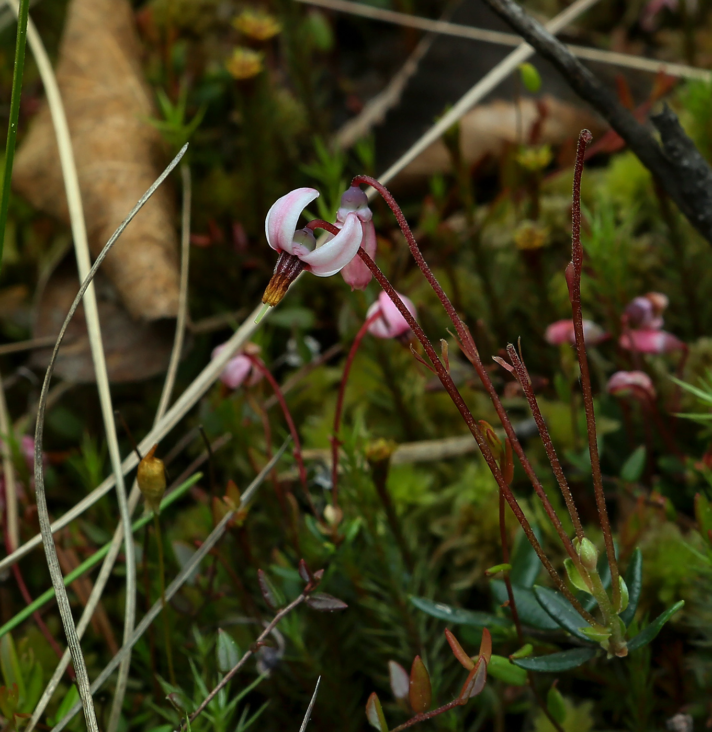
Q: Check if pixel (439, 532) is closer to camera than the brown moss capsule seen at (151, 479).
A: No
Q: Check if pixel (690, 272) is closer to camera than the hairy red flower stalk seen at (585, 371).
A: No
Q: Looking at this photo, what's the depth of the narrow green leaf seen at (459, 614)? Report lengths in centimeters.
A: Looks like 8.6cm.
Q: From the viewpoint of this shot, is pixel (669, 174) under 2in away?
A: No
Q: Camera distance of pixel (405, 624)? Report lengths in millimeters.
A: It's 95mm away.
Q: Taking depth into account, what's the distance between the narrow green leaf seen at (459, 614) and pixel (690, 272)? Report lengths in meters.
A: roughly 0.049m
